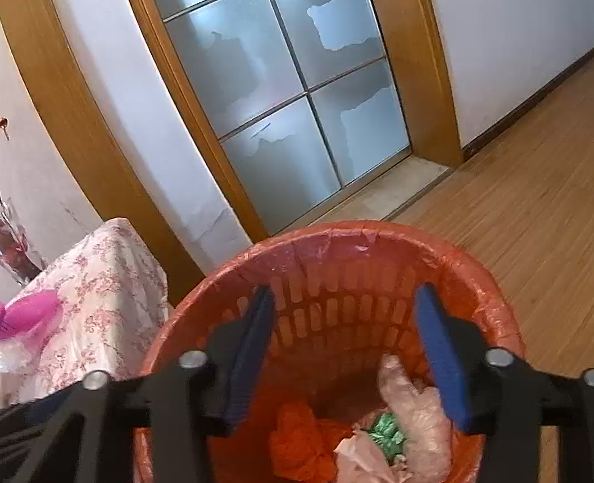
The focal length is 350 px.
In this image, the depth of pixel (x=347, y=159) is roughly 160cm.
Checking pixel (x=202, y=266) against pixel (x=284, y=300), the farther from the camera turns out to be pixel (x=202, y=266).
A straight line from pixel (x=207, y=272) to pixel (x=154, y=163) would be 42cm long.
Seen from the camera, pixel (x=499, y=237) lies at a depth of 112cm.
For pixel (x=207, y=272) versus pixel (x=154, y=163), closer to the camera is pixel (x=154, y=163).
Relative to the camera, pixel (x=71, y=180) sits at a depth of 82cm.
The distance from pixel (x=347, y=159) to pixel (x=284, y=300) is 135cm.
